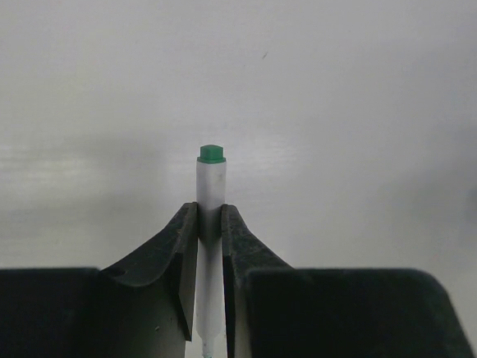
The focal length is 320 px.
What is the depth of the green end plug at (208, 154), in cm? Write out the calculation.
Actual size ≈ 1.0 cm
Opposite edges: (200, 154), (223, 154)
Size in the image = 223 − 200 = 23 px
Distance = focal length × actual size ÷ size in the image = 320 × 1.0 ÷ 23 = 13.9 cm
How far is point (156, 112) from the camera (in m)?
0.209
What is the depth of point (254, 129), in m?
0.231
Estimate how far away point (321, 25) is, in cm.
24.1
